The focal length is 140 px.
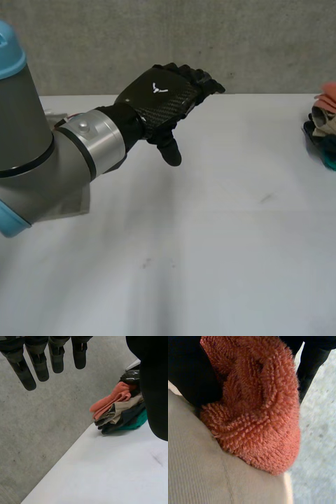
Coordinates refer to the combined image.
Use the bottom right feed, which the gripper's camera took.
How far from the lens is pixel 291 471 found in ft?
1.537

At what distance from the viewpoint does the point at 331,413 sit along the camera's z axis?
48.1 cm

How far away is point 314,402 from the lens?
49.2 cm

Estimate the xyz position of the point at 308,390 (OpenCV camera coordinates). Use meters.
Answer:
(0.201, -0.105, 0.498)

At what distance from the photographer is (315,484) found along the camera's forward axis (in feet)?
1.500

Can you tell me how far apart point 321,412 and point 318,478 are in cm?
21.8

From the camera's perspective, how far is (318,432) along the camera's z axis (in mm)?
477

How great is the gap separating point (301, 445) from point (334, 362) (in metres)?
0.321

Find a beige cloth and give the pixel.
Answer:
(175, 468)

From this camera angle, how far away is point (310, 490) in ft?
1.497

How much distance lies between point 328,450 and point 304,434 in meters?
0.090

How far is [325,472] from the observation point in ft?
1.506

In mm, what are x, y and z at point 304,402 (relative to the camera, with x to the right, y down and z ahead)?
(185, -61, 494)

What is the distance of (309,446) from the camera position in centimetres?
47.4

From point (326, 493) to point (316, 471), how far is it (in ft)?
0.235
